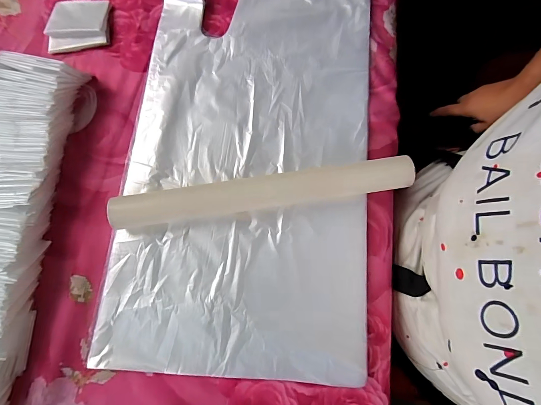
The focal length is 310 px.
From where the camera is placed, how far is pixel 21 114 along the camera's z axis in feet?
1.177

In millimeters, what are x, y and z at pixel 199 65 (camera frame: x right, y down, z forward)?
(-101, -195, 430)

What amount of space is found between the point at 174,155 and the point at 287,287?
0.722ft

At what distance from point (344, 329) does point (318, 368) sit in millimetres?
52

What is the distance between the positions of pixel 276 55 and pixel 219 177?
0.196m

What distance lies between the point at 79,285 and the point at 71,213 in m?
0.089

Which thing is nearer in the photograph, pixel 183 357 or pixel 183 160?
pixel 183 357

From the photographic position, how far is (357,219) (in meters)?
0.389

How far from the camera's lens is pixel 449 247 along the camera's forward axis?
267mm

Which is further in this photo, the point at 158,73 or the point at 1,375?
the point at 158,73

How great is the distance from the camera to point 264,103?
0.422 metres

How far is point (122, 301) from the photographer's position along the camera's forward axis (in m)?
0.361

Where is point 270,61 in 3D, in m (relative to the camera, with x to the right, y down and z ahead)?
(-0.001, -0.200, 0.433)

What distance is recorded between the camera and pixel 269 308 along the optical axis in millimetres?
367

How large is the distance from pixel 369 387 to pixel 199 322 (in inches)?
8.08

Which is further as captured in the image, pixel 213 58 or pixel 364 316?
pixel 213 58

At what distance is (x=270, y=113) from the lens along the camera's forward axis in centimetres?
41.9

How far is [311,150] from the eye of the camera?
16.06 inches

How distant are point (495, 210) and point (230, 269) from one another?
267 millimetres

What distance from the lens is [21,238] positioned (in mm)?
340

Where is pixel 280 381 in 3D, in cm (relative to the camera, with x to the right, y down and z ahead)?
(1.0, 20.0, 35.4)
